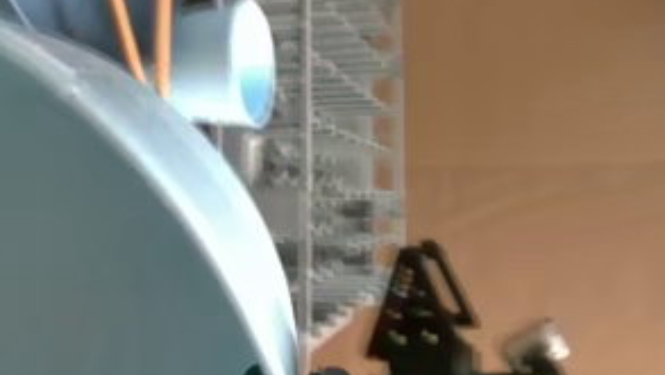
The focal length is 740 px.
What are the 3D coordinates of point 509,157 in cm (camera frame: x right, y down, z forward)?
(26.1, -4.5, 110.6)

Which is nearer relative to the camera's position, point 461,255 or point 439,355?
point 439,355

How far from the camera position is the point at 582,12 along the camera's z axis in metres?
1.082

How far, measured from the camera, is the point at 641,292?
1065mm

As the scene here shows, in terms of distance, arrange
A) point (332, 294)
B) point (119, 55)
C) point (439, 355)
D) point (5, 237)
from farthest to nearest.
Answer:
point (332, 294) → point (439, 355) → point (119, 55) → point (5, 237)

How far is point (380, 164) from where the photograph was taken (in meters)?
0.998

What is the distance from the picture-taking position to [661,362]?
1.060 m

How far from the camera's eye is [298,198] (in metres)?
0.517

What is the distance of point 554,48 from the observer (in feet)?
3.580

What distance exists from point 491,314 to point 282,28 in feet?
2.336

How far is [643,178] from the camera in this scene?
1062mm

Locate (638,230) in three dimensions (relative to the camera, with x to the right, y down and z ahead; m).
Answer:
(0.431, 0.059, 1.065)

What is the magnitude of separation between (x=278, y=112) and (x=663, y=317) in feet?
2.522

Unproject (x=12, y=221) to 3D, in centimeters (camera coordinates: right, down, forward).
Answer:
(-5.7, 0.6, 12.9)

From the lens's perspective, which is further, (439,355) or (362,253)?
(362,253)

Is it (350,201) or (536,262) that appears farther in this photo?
(536,262)

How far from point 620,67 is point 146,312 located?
1.058 metres

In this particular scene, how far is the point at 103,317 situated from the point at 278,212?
386 millimetres

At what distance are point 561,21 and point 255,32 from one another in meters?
0.743

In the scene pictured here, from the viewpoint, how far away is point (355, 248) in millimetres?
959

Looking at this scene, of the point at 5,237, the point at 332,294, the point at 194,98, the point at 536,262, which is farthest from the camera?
the point at 536,262

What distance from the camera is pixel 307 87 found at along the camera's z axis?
20.42 inches

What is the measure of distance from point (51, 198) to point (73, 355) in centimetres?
3.1
